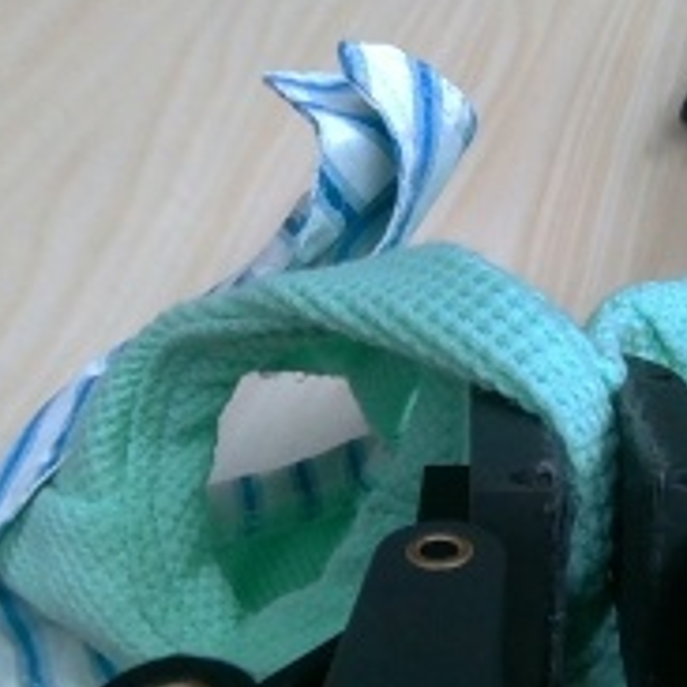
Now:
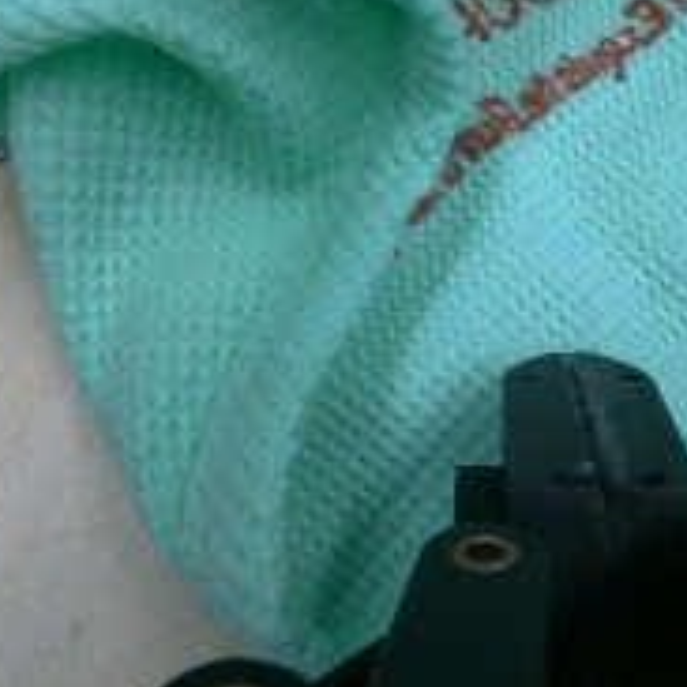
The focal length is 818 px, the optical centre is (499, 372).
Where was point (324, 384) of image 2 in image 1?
out of view
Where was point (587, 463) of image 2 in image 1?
on the gripper
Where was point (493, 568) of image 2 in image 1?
on the gripper
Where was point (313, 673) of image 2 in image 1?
on the gripper
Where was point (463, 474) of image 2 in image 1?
on the gripper
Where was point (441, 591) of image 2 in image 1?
on the gripper
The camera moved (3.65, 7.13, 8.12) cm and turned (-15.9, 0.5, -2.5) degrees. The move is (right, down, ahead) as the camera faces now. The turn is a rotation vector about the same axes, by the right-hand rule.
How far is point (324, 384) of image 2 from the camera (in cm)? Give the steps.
In image 1: out of view, so can't triangulate
Depth ≈ 9.4 cm
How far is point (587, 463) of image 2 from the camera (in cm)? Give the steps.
In image 1: it moves with the camera, so can't triangulate
Depth ≈ 8.1 cm
